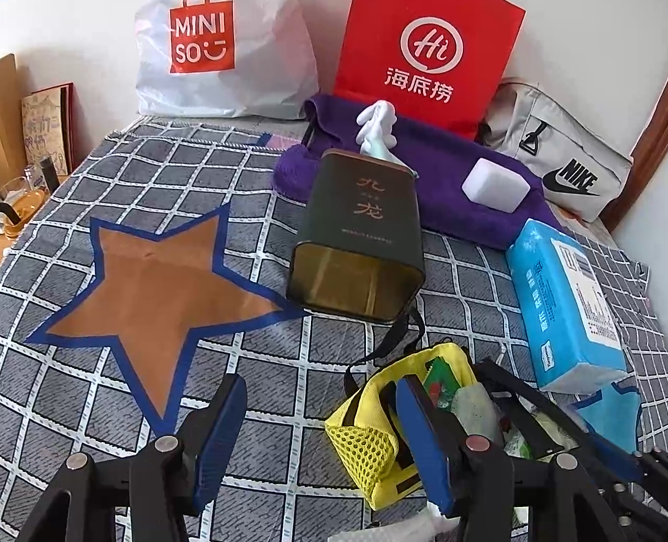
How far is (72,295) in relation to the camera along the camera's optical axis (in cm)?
17.7

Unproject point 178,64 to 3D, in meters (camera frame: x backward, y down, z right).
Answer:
(-0.296, -0.255, -0.182)

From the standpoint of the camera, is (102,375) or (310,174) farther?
(310,174)

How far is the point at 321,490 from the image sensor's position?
143 mm

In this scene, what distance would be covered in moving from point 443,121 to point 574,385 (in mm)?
387

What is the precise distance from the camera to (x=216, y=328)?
7.60 inches

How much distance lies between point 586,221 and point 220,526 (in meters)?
0.719

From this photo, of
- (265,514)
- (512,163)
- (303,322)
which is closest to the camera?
(265,514)

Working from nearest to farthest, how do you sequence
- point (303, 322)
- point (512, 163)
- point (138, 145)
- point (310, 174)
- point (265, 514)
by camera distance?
point (265, 514), point (303, 322), point (310, 174), point (138, 145), point (512, 163)

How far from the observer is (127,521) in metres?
0.104

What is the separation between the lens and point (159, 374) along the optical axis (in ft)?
0.536

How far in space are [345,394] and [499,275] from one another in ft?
0.676

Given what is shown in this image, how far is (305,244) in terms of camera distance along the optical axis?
0.589ft

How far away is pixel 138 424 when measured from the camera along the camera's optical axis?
141mm

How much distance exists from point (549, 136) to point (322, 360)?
496mm

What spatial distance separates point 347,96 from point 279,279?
326 millimetres

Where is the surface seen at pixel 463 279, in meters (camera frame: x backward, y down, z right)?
(-0.278, 0.006, 0.118)

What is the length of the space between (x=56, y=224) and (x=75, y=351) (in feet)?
0.450

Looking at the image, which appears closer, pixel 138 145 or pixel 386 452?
pixel 386 452

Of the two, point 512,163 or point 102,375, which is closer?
point 102,375

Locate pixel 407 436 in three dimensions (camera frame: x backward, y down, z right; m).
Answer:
(-0.096, 0.055, 0.025)

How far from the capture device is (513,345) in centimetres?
24.1

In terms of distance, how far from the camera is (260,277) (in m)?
0.227
